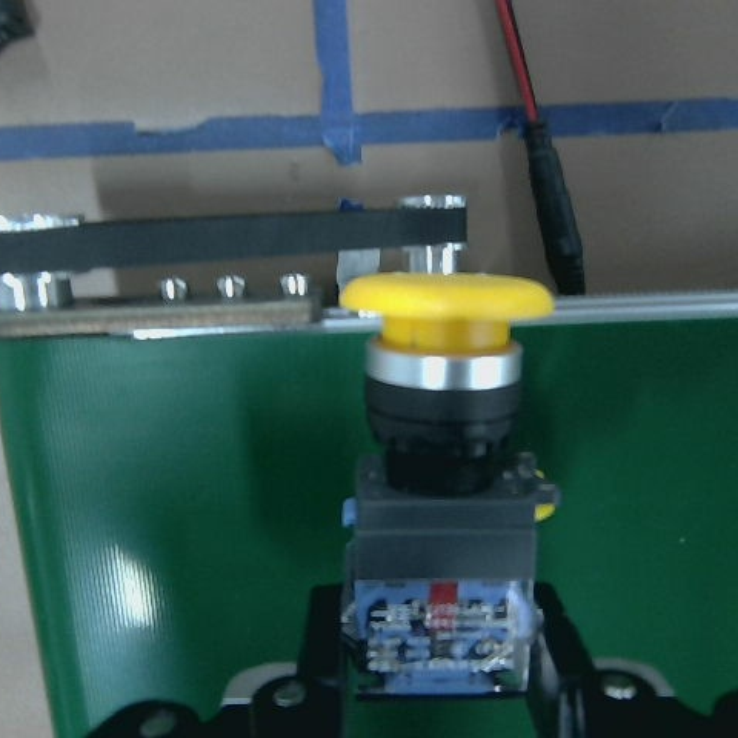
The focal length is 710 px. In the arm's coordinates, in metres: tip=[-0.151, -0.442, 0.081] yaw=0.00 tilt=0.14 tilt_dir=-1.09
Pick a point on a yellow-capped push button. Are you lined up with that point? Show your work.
Yellow-capped push button: at (434, 314)
Where the gripper would land: (430, 627)
Error right in the image ≈ -0.001 m
Error up in the image ≈ 0.074 m
Image right, in the arm's axes = (cos(yaw), sin(yaw)) = (cos(0.00), sin(0.00)) = (1.000, 0.000)
Image up, in the arm's axes = (-sin(yaw), cos(yaw)) = (0.000, 1.000)
Move = error right × image right + error up × image up = -0.001 × (1.000, 0.000) + 0.074 × (0.000, 1.000) = (-0.001, 0.074) m
Target = tip + move = (-0.151, -0.442) + (-0.001, 0.074) = (-0.152, -0.368) m
Length of the move = √((-0.001)² + 0.074²) = 0.074 m
Lined up (within 0.02 m)? 0.074 ≥ 0.02, so no
